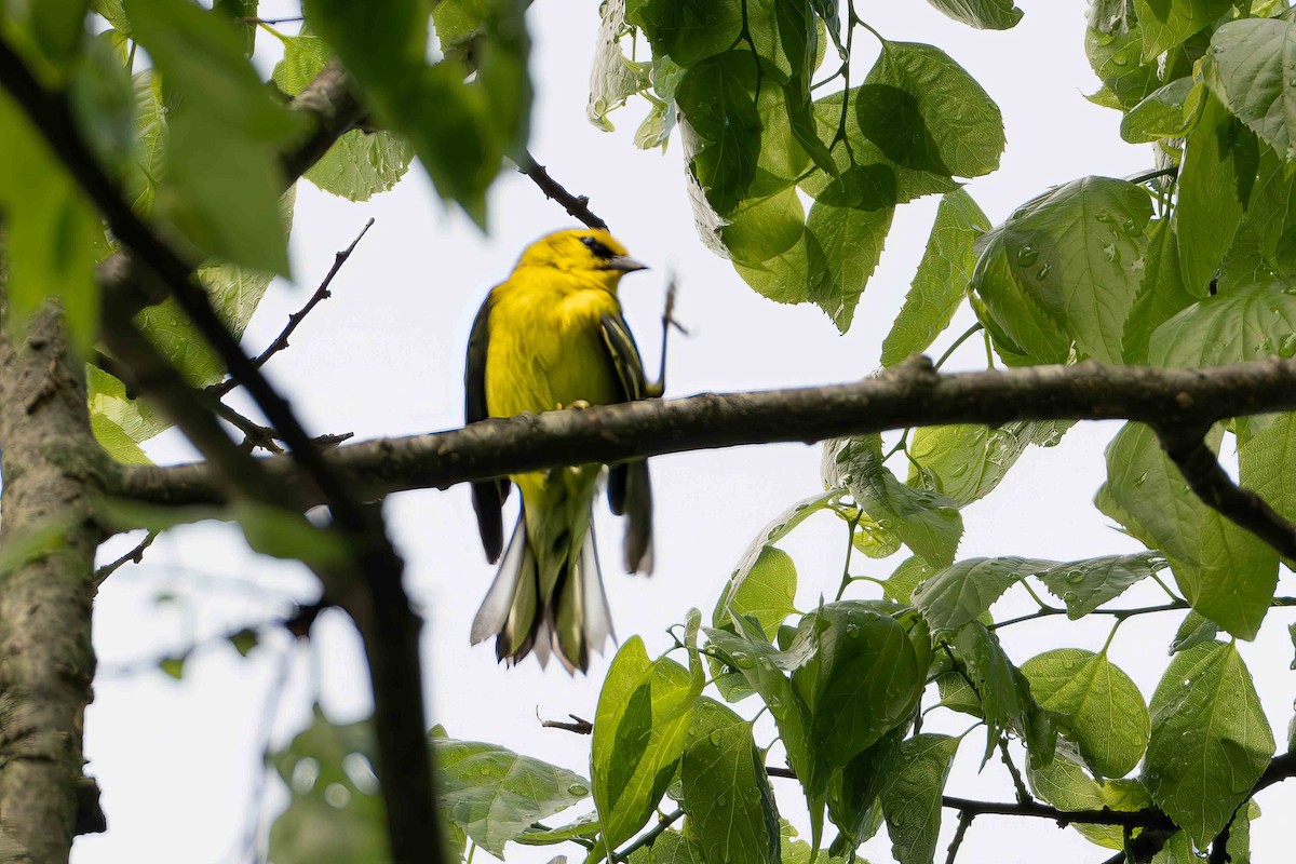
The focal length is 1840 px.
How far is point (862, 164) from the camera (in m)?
0.32
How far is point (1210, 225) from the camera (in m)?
0.28
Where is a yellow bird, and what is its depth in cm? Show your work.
Location: (550, 374)
Edge pixels: (542, 661), (562, 233)
Size in the image = √((562 - 542)² + (661 - 233)²) = 428 px
True size ≈ 10.3 cm
Distance = focal length × true size / size in the image = 1840 × 10.3 / 428 = 44.3 cm
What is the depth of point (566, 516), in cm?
43.0
